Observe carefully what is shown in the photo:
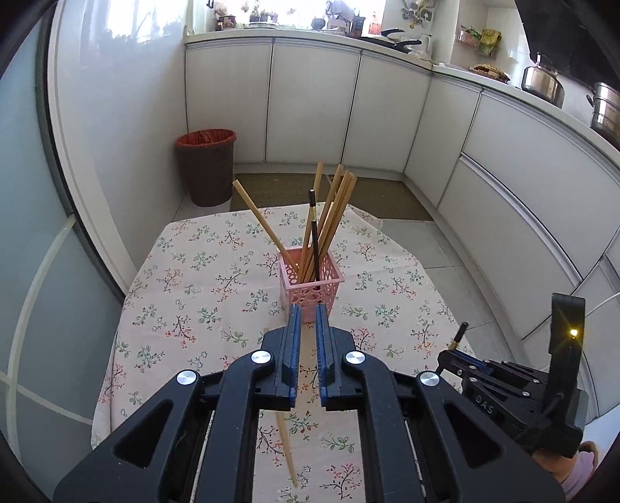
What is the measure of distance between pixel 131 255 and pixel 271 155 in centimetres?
84.5

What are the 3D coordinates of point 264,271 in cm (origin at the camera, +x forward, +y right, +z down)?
(43.6, -8.4, 3.5)

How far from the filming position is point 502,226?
0.65m

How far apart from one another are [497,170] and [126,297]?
1150 millimetres

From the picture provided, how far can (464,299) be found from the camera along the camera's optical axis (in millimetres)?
775

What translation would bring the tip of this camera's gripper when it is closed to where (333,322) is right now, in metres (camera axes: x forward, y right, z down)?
(0.245, 0.038, 0.078)

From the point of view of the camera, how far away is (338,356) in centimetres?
8.0

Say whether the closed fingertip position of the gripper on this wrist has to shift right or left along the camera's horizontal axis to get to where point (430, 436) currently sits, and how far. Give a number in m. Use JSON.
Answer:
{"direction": "right", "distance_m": 0.031}

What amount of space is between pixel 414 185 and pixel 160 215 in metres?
1.30

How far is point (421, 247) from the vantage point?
0.96m

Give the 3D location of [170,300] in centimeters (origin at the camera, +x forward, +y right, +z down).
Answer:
(36.3, -24.5, 8.3)

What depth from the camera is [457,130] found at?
0.81 m

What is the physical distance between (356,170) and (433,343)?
1131 mm

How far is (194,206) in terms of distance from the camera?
0.99 m

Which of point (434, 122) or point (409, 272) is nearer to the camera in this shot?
point (409, 272)

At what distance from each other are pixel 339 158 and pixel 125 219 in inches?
41.64

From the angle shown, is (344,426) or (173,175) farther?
(173,175)

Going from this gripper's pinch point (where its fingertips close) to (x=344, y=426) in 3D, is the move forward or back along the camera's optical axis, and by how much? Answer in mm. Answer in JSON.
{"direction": "forward", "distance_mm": 125}

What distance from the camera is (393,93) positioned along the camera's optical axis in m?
0.95

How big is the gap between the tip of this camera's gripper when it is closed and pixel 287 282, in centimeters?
17.0

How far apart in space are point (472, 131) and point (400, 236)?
0.58 metres

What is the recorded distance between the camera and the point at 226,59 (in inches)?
29.25

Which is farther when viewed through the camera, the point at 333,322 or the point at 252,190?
the point at 252,190

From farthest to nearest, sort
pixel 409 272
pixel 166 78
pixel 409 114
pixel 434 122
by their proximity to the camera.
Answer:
pixel 409 114, pixel 434 122, pixel 166 78, pixel 409 272

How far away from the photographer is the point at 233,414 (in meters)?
0.05

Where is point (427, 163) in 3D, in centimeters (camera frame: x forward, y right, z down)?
(107.6, 61.1, -46.6)

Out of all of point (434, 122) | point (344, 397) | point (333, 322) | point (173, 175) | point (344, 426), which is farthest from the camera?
point (434, 122)
